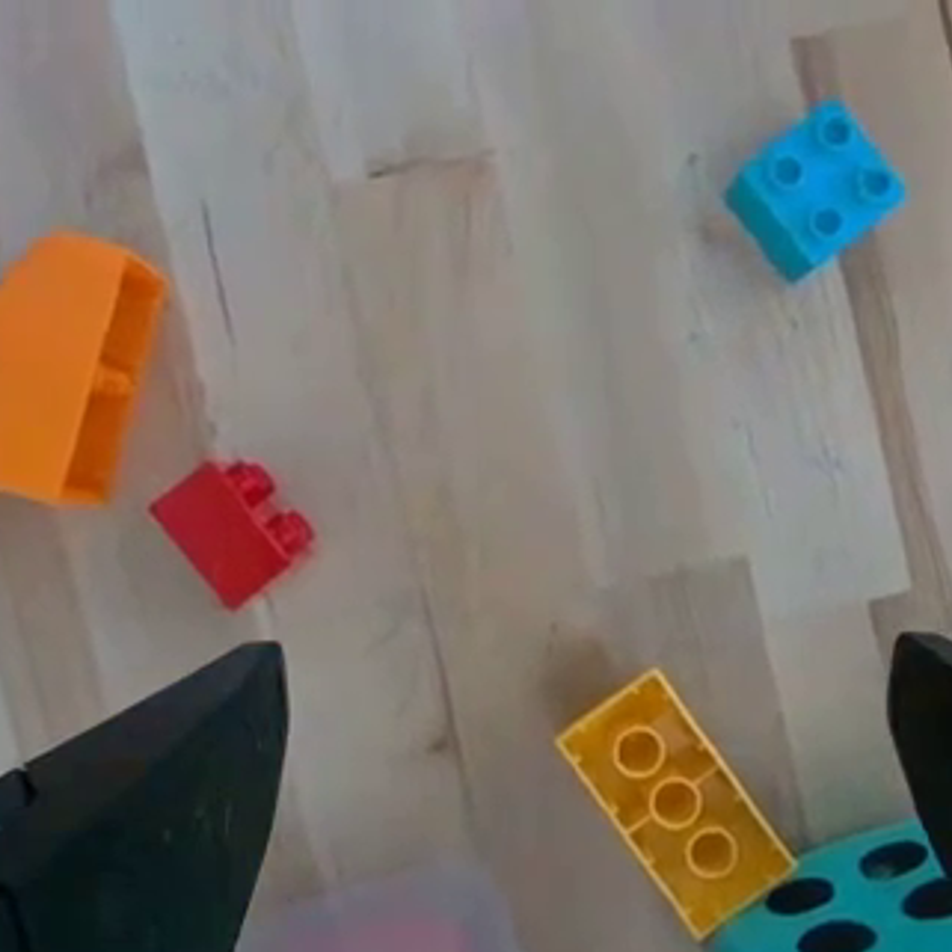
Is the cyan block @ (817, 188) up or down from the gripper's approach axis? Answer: up
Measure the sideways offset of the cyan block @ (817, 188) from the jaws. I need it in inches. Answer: right: 2.5 in
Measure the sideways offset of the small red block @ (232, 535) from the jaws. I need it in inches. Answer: left: 3.1 in
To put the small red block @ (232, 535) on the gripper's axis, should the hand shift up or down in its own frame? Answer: down
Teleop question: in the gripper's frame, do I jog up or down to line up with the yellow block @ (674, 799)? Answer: down
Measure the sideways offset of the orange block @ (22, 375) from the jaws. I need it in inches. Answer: left: 5.1 in
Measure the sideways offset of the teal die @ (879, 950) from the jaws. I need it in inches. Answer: right: 2.7 in
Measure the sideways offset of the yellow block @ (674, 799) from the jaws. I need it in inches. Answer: right: 1.1 in
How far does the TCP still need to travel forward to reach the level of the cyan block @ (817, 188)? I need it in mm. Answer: 165 mm
